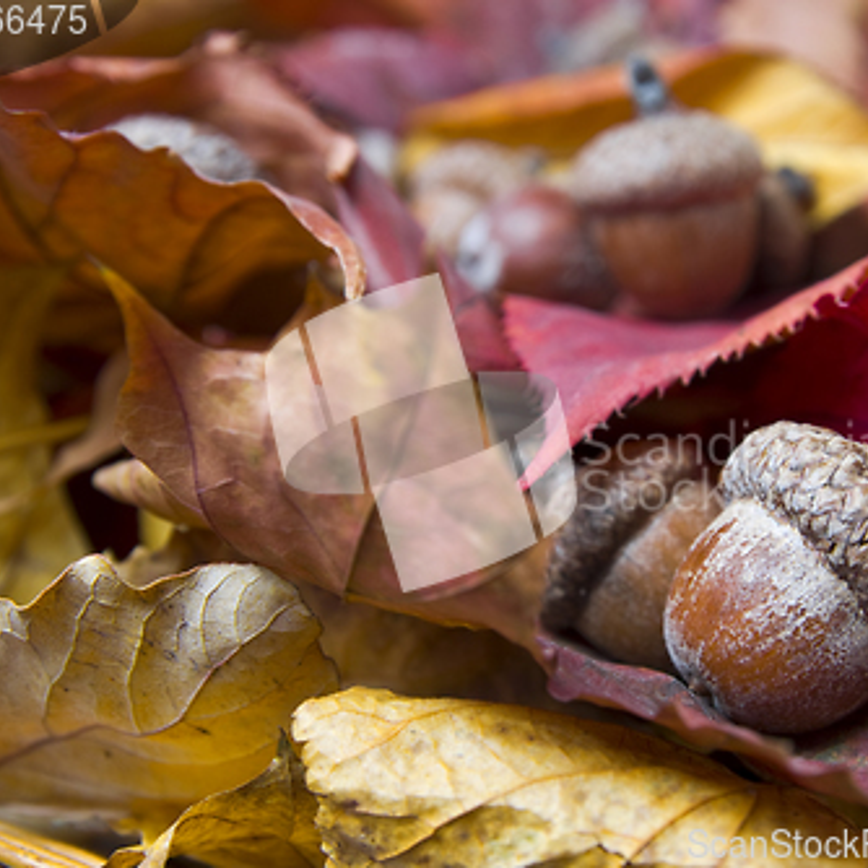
Sanity check: how long is the blurred acorn at pixel (x=671, y=204) really? Report lengths in centimetres. Answer in a sentence.
Answer: The estimated length of the blurred acorn at pixel (x=671, y=204) is 2.2 cm.
Please tell me the depth of the red leaf at pixel (x=866, y=773) as seen from the camera. Report lengths in centimetres. Answer in a sentence.
Answer: The red leaf at pixel (x=866, y=773) has a depth from the camera of 7.7 cm.
Hey, how wide's the blurred acorn at pixel (x=671, y=204)? Report lengths in centimetres. Answer in a sentence.
Answer: The span of the blurred acorn at pixel (x=671, y=204) from edge to edge is 1.4 cm.
Between the blurred acorn at pixel (x=671, y=204) and the acorn nut at pixel (x=814, y=586), what's closest to the camera? Answer in a sentence.
Answer: Measured from the camera, the closer of the blurred acorn at pixel (x=671, y=204) and the acorn nut at pixel (x=814, y=586) is the acorn nut.
